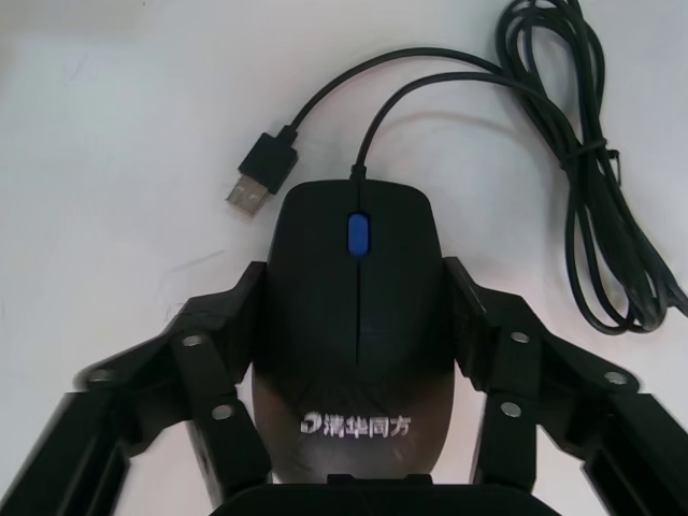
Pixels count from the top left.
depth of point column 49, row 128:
18.1cm.
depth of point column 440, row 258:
15.0cm.
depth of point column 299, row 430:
12.1cm.
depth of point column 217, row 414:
8.6cm.
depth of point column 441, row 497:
6.9cm.
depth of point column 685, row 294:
16.6cm.
